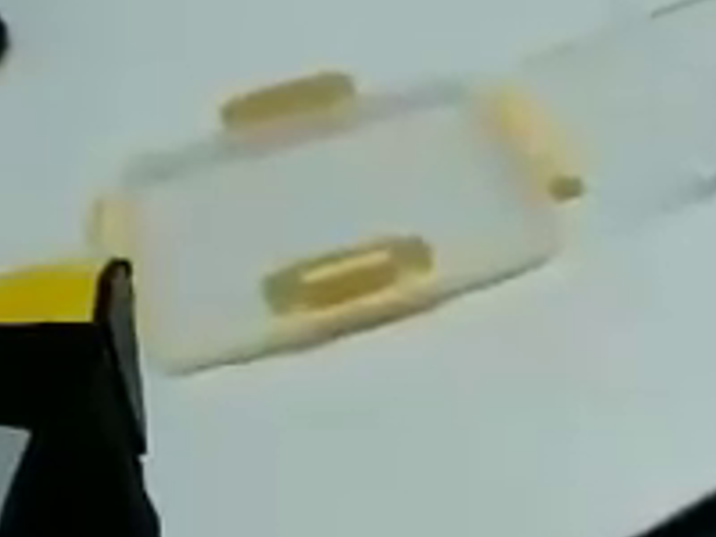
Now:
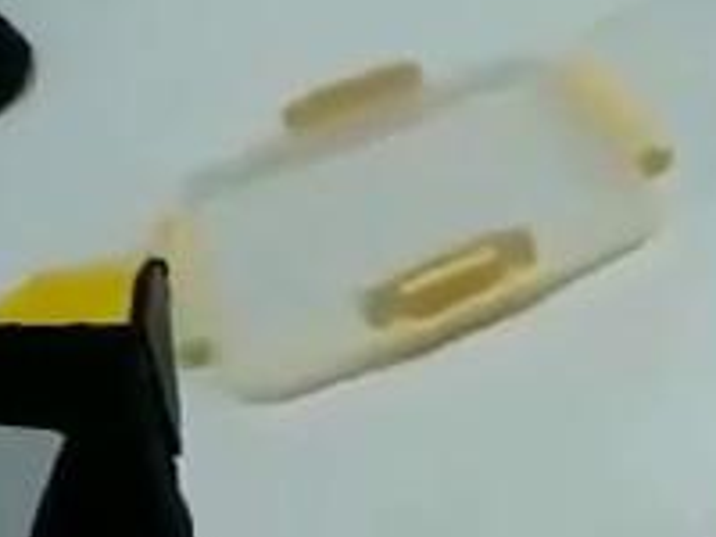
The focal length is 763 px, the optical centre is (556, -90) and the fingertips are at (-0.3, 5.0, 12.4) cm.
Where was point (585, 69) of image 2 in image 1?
[512, 98]
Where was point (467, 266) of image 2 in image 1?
[361, 265]
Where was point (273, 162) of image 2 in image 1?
[211, 156]
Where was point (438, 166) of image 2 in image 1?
[363, 174]
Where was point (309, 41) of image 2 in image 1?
[261, 45]
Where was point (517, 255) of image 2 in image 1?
[411, 261]
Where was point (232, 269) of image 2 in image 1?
[159, 250]
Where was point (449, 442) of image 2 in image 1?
[334, 428]
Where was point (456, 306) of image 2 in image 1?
[352, 301]
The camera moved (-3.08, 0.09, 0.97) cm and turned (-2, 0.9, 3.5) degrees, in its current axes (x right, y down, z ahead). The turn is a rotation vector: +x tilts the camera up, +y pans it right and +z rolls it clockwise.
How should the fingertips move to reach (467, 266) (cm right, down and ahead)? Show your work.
Match in image 1: (361, 265)
Lens distortion: too large to triangulate
Estimated depth ≈ 22.1 cm
Right of the camera ≈ -2.8 cm
Down from the camera ≈ 11.2 cm
Offset = (right, down, depth) - fingertips = (-2.8, 11.2, 22.1) - (-0.3, 5.0, 12.4) = (-2.5, 6.2, 9.7) cm
Would the fingertips close on that exact spot? no
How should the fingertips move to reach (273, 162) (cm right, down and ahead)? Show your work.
Match in image 1: (211, 156)
Lens distortion: too large to triangulate
Estimated depth ≈ 29.3 cm
Right of the camera ≈ -11.9 cm
Down from the camera ≈ 10.6 cm
Offset = (right, down, depth) - fingertips = (-11.9, 10.6, 29.3) - (-0.3, 5.0, 12.4) = (-11.6, 5.6, 16.9) cm
Would the fingertips close on that exact spot? no
